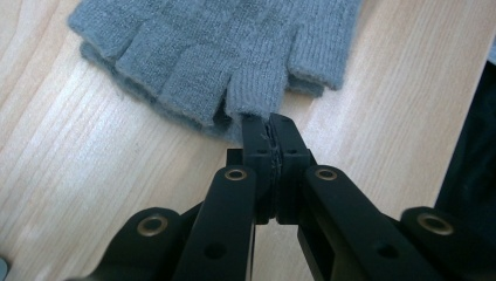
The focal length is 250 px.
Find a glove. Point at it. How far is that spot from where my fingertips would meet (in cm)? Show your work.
Where the fingertips would meet: at (259, 129), depth ~ 10.8 cm
Glove: at (207, 53), depth ~ 12.3 cm
Ahead = object depth - fingertip depth = 12.3 - 10.8 = 1.5 cm
Right of the fingertips ~ -2.4 cm
Down from the fingertips ~ -3.8 cm
Distance = sqrt(ahead**2 + right**2 + down**2) = sqrt(1.5**2 + (-2.4)**2 + (-3.8)**2) = 4.7 cm
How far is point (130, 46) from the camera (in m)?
0.121
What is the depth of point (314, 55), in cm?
12.4
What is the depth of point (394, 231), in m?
0.054
